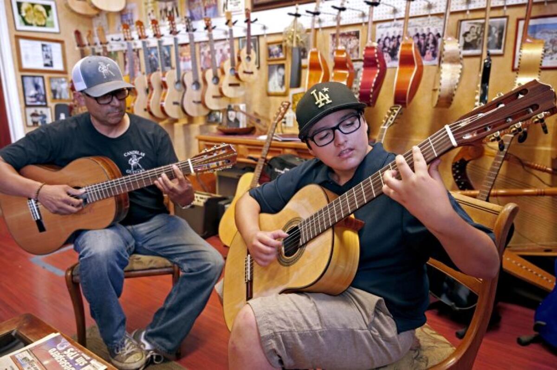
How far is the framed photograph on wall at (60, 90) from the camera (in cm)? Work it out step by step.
Opposite edges: (59, 76), (59, 100)
Physical size ≈ 30.9 cm
Size in the image = 100 - 76 = 24 px
Focal length ≈ 380 px
Distance from the camera = focal length · physical size / size in the image = 380 · 30.9 / 24 = 489.2 cm
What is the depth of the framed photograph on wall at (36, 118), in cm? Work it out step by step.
Opposite edges: (25, 116), (51, 116)
Physical size ≈ 32.8 cm
Size in the image = 51 - 25 = 26 px
Distance from the camera = focal length · physical size / size in the image = 380 · 32.8 / 26 = 479.4 cm
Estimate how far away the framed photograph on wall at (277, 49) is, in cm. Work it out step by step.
Opposite edges: (275, 42), (275, 60)
Physical size ≈ 17.1 cm
Size in the image = 60 - 42 = 18 px
Distance from the camera = focal length · physical size / size in the image = 380 · 17.1 / 18 = 361.0 cm
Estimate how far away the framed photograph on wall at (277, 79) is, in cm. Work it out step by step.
Opposite edges: (277, 63), (277, 95)
Physical size ≈ 30.9 cm
Size in the image = 95 - 63 = 32 px
Distance from the camera = focal length · physical size / size in the image = 380 · 30.9 / 32 = 366.9 cm
